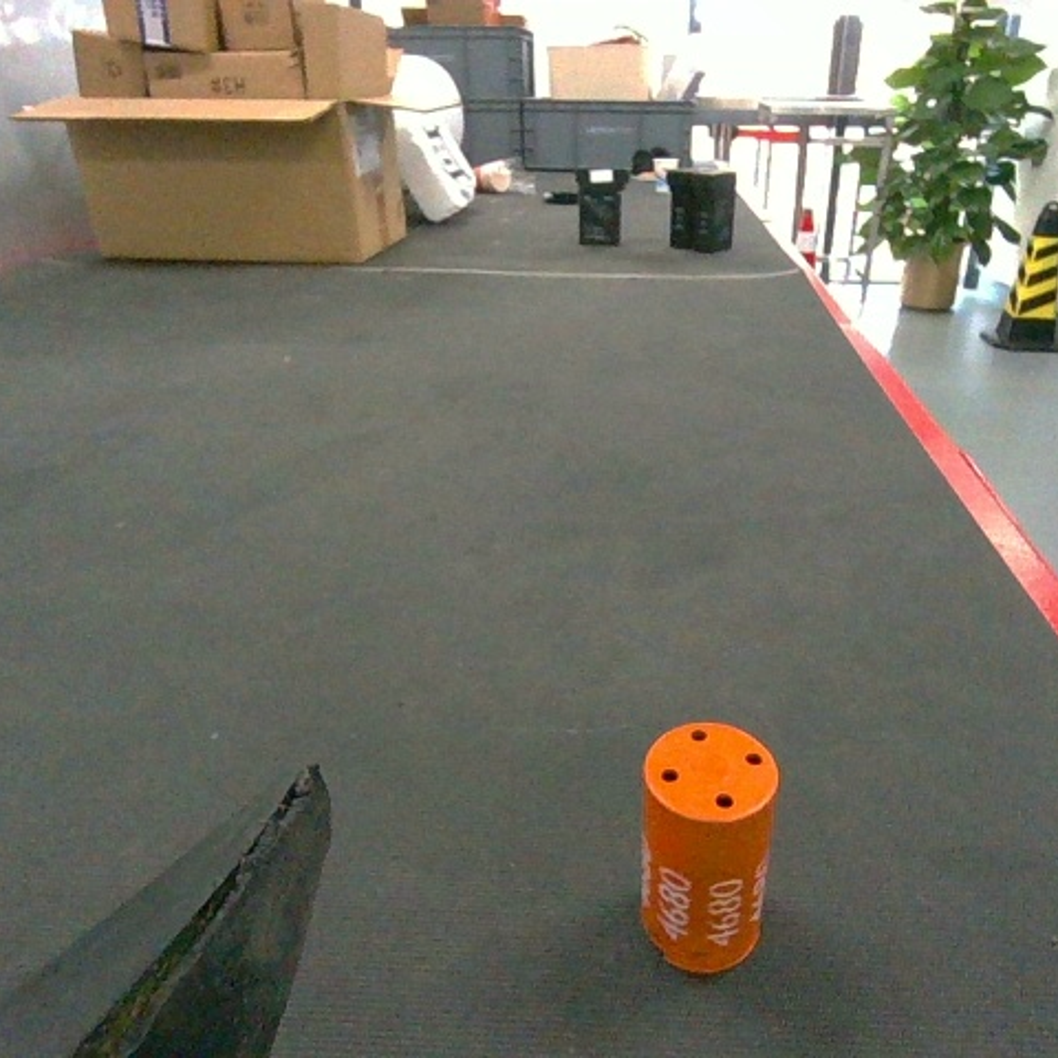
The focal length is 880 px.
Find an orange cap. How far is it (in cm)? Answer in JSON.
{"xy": [706, 845], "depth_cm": 27.5}
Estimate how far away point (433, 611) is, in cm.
51.6
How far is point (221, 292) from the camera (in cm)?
125.2
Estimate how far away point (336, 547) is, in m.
0.589
